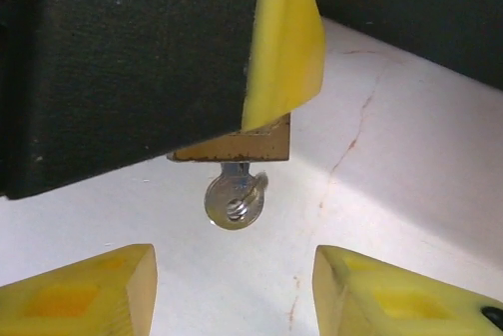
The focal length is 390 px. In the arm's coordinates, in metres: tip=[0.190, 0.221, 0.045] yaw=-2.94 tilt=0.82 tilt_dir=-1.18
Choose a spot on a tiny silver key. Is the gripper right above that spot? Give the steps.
Tiny silver key: at (235, 202)
Spot straight below the gripper: (256, 263)
Offset right in the picture ≈ 0.001 m
Offset up in the picture ≈ 0.014 m
Picture right, in the arm's axes = (cos(yaw), sin(yaw)) = (cos(-2.94), sin(-2.94)) = (-0.980, -0.200)
Picture up, in the arm's axes = (-sin(yaw), cos(yaw)) = (0.200, -0.980)
Move = offset right × picture right + offset up × picture up = 0.001 × (-0.980, -0.200) + 0.014 × (0.200, -0.980) = (0.002, -0.014) m
New position = tip + move = (0.190, 0.221) + (0.002, -0.014) = (0.192, 0.207) m
Distance to move = √(0.002² + (-0.014)²) = 0.014 m
Lined up (within 0.02 m)? 0.014 < 0.02, so yes
